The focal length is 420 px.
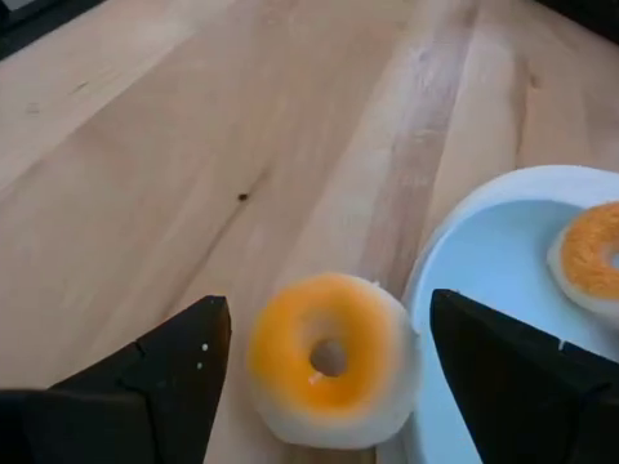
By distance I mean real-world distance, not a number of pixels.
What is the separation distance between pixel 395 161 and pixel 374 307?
110mm

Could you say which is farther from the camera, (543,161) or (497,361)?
(543,161)

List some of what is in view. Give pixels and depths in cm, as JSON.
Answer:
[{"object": "light-blue plate", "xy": [459, 258], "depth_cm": 15.3}, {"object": "tiny orange-frosted donut", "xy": [328, 358], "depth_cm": 10.9}]

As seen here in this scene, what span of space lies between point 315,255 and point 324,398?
0.064m

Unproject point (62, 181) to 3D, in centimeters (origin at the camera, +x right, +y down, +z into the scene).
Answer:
(-8.5, -1.7, 13.8)

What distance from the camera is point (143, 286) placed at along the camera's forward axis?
0.420 feet

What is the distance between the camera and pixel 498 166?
0.226 metres

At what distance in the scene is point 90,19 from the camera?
0.188 metres

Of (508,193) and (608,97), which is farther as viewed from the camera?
(608,97)

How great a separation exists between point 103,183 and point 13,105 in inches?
1.90

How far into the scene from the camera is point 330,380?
0.340 ft

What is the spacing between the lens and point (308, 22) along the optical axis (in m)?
0.248

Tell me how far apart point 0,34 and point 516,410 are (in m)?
0.218

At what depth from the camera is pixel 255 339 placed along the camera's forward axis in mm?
108

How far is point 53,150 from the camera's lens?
144 mm

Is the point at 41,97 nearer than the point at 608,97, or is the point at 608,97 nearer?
the point at 41,97

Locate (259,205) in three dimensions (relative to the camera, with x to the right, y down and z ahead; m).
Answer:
(-0.019, -0.010, 0.160)

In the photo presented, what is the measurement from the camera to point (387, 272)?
162mm
